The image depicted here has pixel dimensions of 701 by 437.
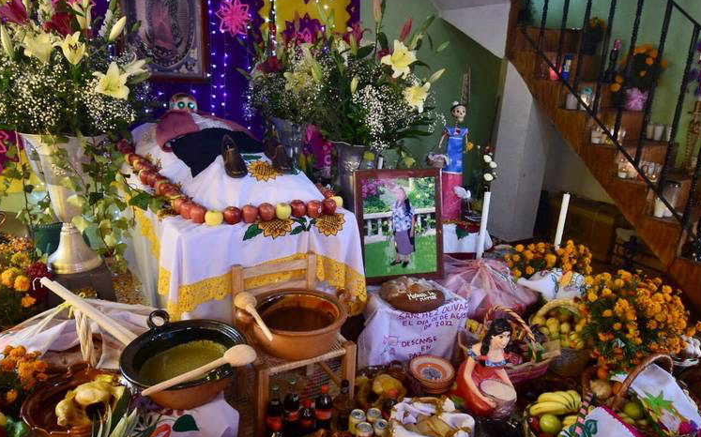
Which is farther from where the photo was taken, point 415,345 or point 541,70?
point 541,70

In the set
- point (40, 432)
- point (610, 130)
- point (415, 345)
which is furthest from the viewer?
point (610, 130)

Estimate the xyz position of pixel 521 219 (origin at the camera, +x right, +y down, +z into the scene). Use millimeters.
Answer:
(1571, 15, 4489)

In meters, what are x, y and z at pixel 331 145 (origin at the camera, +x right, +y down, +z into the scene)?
(-0.11, -0.40, 2.65)

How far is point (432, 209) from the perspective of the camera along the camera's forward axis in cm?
250

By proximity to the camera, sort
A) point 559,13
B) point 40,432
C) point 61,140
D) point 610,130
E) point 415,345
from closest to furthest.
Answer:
point 40,432 → point 61,140 → point 415,345 → point 610,130 → point 559,13

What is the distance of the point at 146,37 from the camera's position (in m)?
3.13

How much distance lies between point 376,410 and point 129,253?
181 centimetres

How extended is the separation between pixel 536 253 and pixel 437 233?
57 cm

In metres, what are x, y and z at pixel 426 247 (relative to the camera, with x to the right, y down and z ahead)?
(0.39, 0.15, 2.49)

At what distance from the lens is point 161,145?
233 cm

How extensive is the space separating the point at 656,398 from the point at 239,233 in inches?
65.3

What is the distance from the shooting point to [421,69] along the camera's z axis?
4.65 meters

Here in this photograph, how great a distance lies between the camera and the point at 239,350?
1302 millimetres

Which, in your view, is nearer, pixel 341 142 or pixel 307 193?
pixel 307 193

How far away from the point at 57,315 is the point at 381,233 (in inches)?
56.2

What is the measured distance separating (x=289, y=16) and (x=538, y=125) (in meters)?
2.30

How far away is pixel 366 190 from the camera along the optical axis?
2359 mm

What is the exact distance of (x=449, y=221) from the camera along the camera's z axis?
2909 millimetres

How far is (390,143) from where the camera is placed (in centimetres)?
247

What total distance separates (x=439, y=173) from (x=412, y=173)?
17 cm

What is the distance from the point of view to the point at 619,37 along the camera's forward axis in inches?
173

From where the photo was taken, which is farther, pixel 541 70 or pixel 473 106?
pixel 473 106
